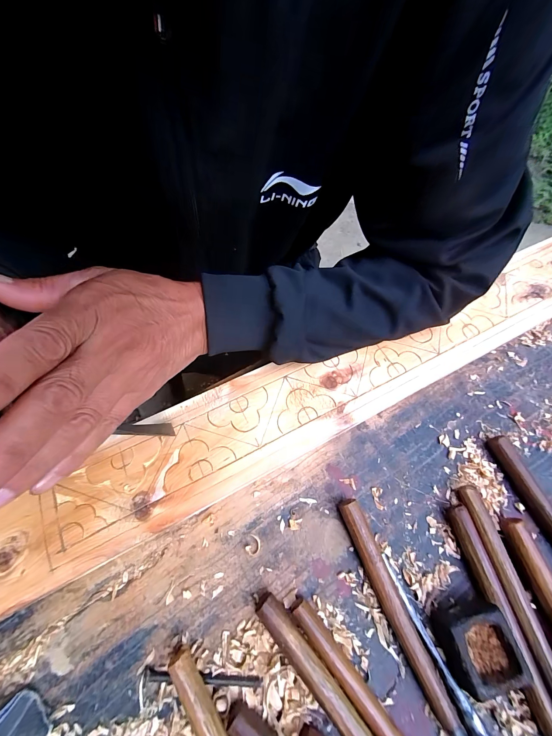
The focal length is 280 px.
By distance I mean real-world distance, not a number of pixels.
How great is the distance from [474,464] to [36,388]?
14.53 inches

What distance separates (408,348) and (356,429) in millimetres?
110

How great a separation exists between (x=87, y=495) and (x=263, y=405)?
6.58 inches

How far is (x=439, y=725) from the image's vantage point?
0.210m

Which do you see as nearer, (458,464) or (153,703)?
(153,703)

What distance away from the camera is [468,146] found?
0.178 meters

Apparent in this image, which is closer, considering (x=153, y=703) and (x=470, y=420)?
(x=153, y=703)

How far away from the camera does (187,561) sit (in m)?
0.246

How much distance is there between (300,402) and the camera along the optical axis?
0.938ft

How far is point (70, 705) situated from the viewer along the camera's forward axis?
206 millimetres

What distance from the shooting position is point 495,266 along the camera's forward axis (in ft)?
0.802

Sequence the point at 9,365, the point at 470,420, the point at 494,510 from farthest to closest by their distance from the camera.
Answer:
the point at 470,420 → the point at 494,510 → the point at 9,365

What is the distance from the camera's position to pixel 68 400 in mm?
142

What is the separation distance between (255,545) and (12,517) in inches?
7.87

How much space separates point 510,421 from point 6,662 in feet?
1.666

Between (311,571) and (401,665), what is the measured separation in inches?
3.61

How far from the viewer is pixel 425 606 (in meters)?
0.241

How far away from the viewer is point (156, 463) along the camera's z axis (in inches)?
9.92

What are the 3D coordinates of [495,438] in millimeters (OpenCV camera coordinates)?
(233, 75, 302)

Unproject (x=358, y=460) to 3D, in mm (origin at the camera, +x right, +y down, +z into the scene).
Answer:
(85, 96, 292)

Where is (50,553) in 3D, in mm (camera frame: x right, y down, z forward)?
(-175, 144, 220)

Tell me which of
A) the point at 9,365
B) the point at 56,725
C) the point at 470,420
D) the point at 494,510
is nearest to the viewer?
the point at 9,365
